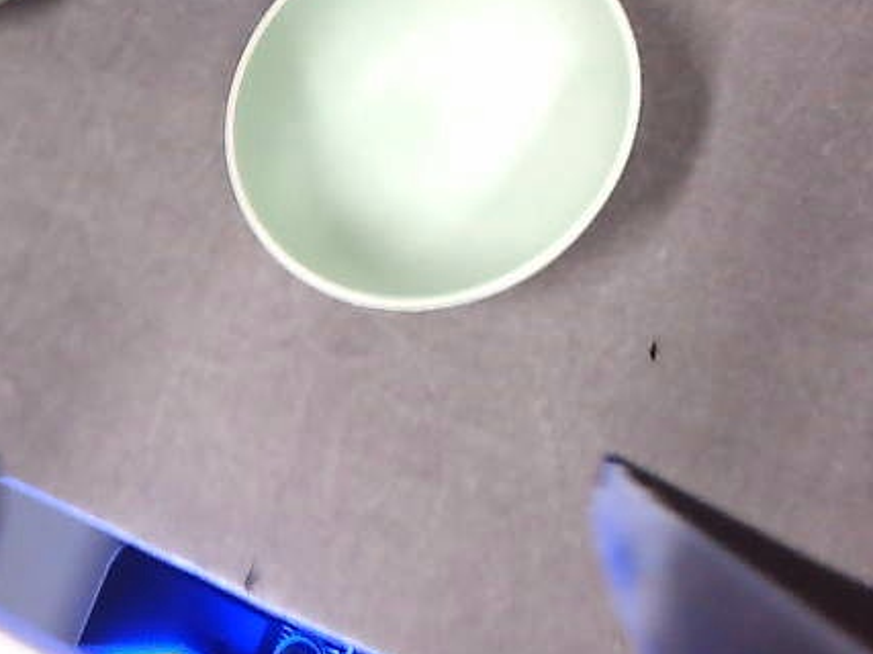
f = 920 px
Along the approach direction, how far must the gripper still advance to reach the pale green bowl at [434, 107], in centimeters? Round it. 25 centimeters.
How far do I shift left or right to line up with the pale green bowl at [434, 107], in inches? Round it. Right by 2 inches.
